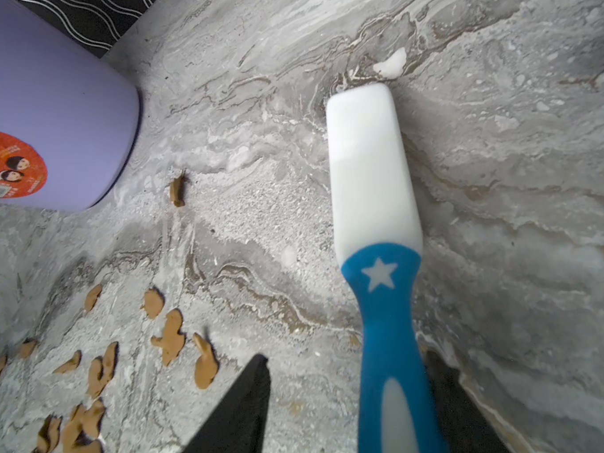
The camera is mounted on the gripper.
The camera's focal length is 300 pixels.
Query: Find the offset of the white-and-blue brush at pixel (370, 173) from the fingertip point, expressed in the gripper frame. [inches]
Result: 0.2 right, 1.6 up and 2.4 forward
